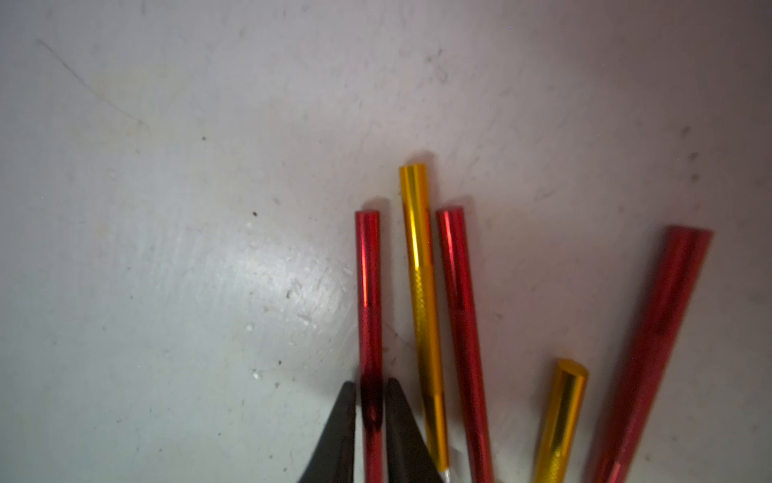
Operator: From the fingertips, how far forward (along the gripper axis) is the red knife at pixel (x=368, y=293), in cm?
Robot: 0.7 cm
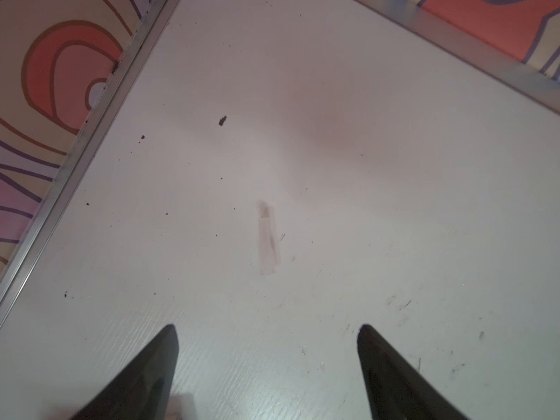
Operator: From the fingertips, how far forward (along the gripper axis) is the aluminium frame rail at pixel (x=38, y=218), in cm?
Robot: 15.3 cm
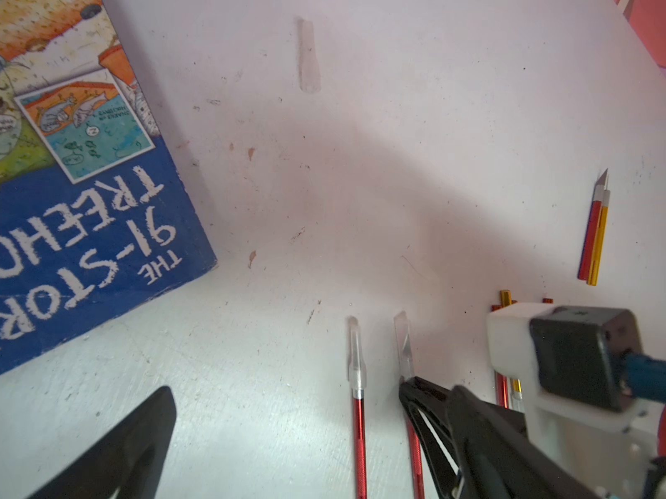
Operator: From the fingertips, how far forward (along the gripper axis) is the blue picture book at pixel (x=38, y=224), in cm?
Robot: 4.5 cm
